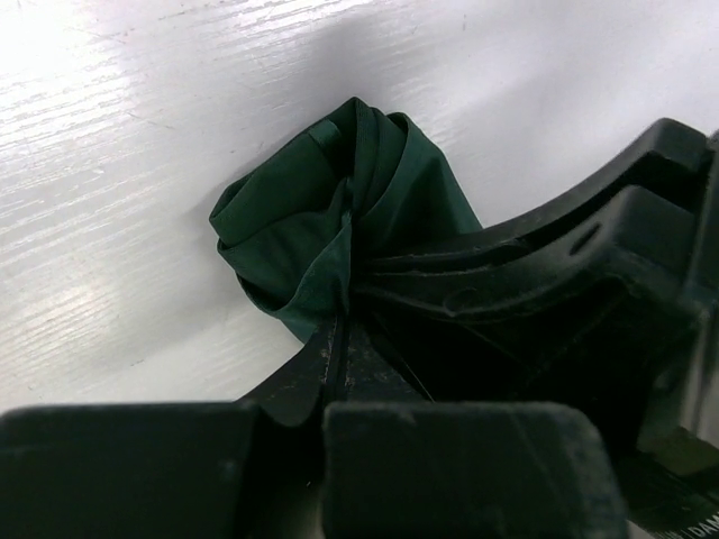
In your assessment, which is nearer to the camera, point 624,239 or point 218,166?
point 624,239

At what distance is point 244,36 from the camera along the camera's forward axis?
13.7cm

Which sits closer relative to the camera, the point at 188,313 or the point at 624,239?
the point at 624,239

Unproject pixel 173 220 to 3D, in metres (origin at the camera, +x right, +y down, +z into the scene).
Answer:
(-0.066, -0.019, 0.152)

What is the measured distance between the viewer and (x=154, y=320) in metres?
0.16

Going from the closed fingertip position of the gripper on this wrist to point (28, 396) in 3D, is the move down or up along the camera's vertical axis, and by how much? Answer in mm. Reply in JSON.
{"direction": "down", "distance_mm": 28}

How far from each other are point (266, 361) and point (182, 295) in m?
0.05

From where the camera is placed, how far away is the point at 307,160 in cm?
15.2

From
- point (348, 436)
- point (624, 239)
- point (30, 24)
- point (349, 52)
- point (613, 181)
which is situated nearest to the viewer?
point (348, 436)

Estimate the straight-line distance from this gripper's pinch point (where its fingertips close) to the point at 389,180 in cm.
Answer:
5.2

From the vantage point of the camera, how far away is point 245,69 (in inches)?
5.56

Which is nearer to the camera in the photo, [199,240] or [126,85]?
[126,85]

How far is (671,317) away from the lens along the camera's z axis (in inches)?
2.48

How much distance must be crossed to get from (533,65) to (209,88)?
12.8 cm

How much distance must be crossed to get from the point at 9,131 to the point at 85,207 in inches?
1.08

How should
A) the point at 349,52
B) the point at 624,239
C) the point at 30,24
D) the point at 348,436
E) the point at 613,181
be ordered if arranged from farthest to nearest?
the point at 349,52 → the point at 30,24 → the point at 613,181 → the point at 624,239 → the point at 348,436

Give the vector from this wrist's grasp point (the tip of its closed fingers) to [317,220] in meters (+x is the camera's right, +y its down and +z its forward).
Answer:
(-0.010, -0.036, 0.007)

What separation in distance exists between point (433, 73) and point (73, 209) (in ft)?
0.44

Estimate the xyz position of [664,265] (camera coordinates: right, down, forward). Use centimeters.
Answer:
(4.4, -0.1, 6.3)

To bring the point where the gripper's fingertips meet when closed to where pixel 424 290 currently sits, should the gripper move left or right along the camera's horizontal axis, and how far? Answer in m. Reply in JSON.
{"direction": "right", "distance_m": 0.022}

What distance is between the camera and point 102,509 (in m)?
0.03

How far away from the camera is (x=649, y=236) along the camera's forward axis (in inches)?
2.66

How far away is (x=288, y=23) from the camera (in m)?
0.14

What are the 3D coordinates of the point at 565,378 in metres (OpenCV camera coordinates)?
(0.039, 0.020, 0.084)

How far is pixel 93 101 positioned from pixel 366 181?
0.09 metres

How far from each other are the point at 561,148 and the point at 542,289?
0.15 metres

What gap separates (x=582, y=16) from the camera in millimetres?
178
